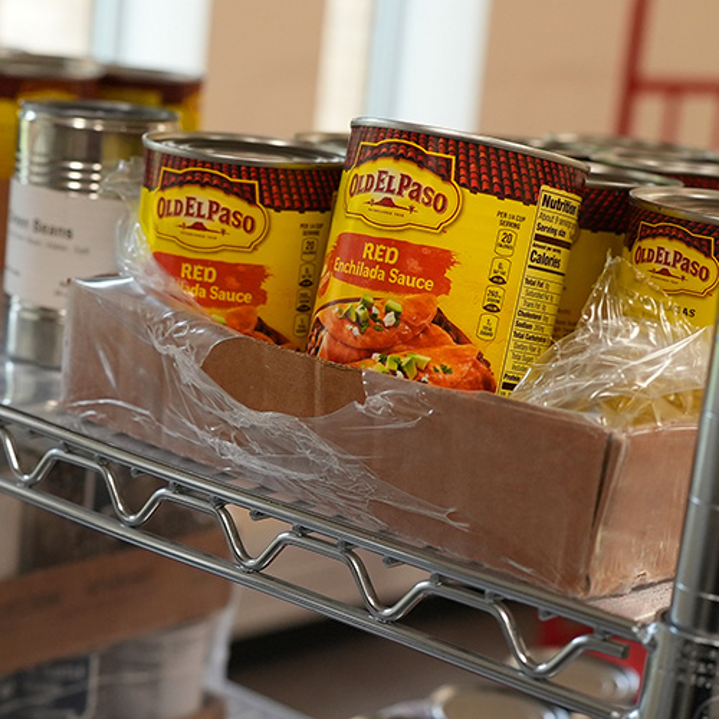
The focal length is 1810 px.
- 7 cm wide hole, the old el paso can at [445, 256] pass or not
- No.
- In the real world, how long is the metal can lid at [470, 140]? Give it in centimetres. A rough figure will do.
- 9 cm.
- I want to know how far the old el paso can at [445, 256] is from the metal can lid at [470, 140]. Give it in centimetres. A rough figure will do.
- 4 cm.
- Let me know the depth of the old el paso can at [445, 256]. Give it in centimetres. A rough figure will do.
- 66 cm.
